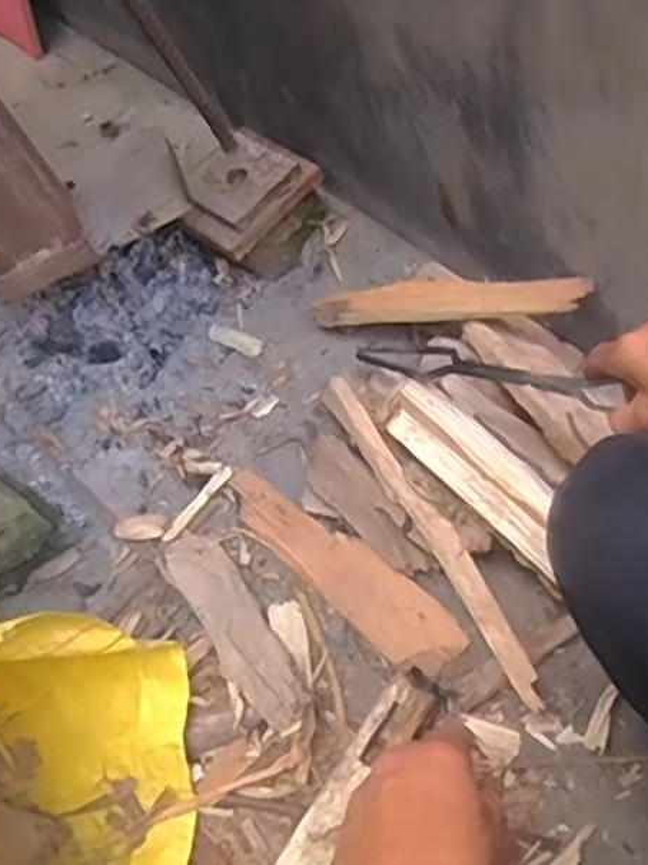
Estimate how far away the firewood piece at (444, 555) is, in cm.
73.9
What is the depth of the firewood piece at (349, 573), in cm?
78.5
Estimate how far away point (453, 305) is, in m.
0.809
